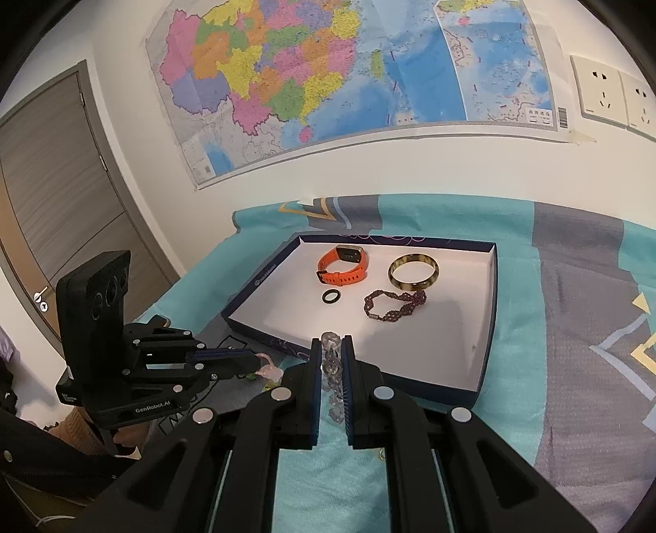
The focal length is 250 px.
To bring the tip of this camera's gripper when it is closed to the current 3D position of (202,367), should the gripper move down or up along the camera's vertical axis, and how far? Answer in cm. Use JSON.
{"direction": "down", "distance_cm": 2.5}

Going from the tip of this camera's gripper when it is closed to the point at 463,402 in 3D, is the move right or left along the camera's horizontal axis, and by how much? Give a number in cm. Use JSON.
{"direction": "right", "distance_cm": 9.7}

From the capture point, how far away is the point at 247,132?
45.8 centimetres

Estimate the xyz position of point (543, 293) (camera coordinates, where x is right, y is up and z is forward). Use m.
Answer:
(0.228, -0.011, 0.197)

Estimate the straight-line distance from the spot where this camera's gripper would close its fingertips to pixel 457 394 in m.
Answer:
0.100

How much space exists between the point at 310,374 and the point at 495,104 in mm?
367

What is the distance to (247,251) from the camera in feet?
1.659

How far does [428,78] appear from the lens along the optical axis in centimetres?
23.5

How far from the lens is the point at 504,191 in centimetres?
28.1

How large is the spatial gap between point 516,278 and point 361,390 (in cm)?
25.2

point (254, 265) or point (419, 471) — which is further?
point (254, 265)

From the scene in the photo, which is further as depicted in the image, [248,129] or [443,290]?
[248,129]

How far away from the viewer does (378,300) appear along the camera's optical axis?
277 mm

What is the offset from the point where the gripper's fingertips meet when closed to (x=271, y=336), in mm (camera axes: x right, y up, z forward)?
(-59, -17, 116)

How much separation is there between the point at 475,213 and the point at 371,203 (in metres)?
0.174

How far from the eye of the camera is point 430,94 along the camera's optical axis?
9.86 inches

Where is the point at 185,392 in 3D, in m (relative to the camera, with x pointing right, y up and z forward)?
(-0.097, -0.073, 0.137)

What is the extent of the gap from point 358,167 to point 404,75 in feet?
0.596

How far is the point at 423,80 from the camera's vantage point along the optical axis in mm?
240

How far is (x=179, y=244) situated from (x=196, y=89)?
91.9cm

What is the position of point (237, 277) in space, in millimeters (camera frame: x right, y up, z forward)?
(-164, 10, 429)

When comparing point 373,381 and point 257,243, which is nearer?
point 373,381

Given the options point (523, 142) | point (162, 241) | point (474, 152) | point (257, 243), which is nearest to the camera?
point (523, 142)

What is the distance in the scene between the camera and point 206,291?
0.427 meters

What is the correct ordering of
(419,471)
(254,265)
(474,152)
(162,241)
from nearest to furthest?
(419,471) → (474,152) → (254,265) → (162,241)

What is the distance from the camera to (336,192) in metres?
0.455

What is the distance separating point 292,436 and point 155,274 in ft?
5.124
